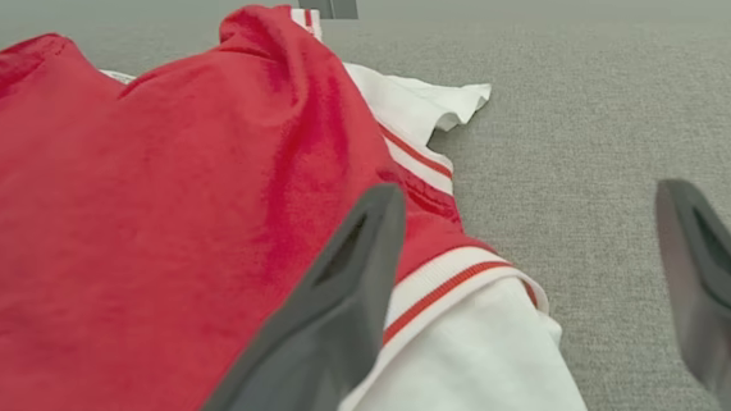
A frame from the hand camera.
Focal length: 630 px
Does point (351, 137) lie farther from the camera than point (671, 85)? no
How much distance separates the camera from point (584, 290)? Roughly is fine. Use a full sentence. Point (584, 290) lies at roughly 9 in from the camera.
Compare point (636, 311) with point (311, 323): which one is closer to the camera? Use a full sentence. Of the two, point (636, 311) and point (311, 323), the one nearest the camera is point (311, 323).
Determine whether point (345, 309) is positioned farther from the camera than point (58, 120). no
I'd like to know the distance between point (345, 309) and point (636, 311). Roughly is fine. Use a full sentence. A string stretched from point (345, 309) to point (636, 311) would measure 7 in.
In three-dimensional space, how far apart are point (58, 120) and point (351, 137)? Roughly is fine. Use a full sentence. The real-world distance between point (58, 120) and point (351, 137) is approximately 6 in.
